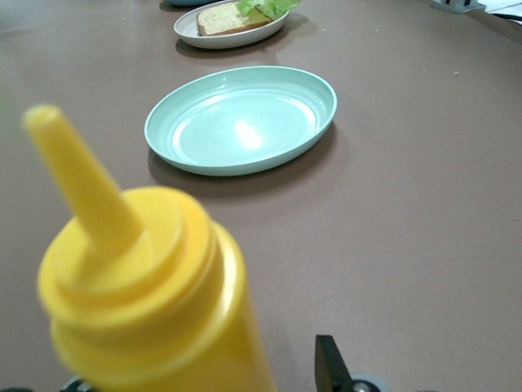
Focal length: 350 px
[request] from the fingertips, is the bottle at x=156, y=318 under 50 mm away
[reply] no
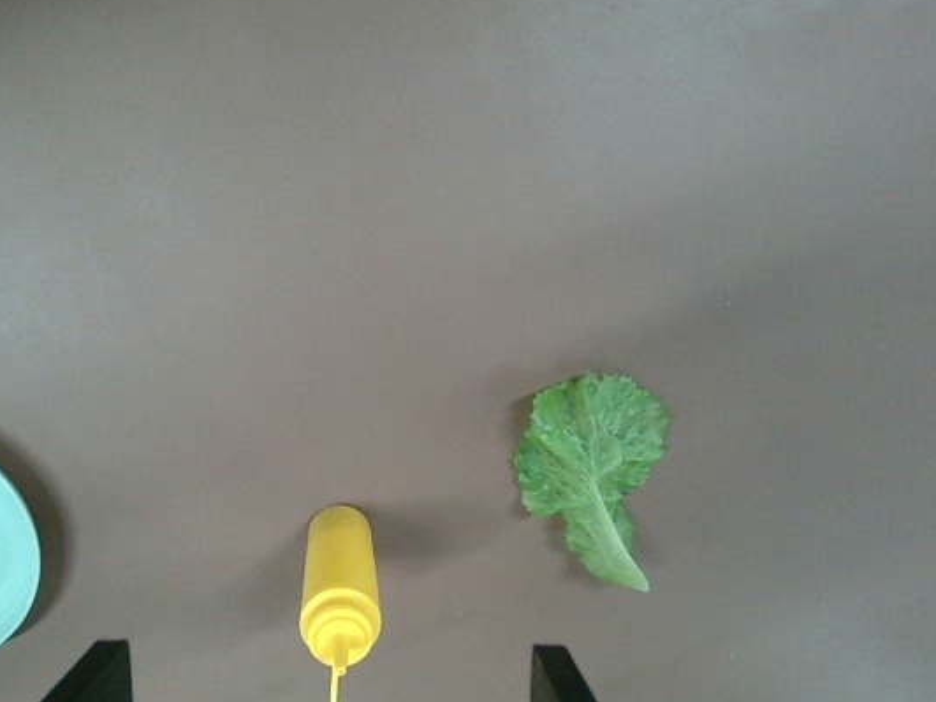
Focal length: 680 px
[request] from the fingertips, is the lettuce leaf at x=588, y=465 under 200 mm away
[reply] no
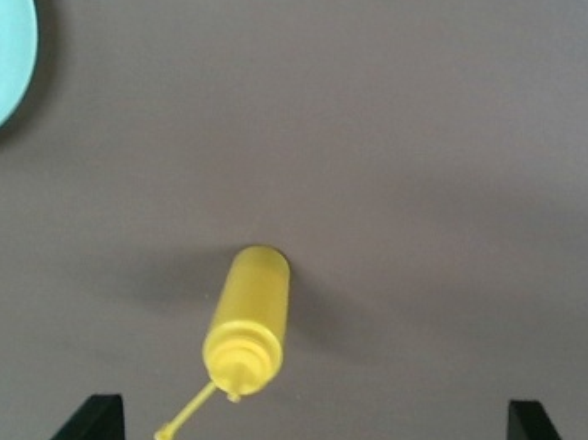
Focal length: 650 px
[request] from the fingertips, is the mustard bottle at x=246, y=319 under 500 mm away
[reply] yes
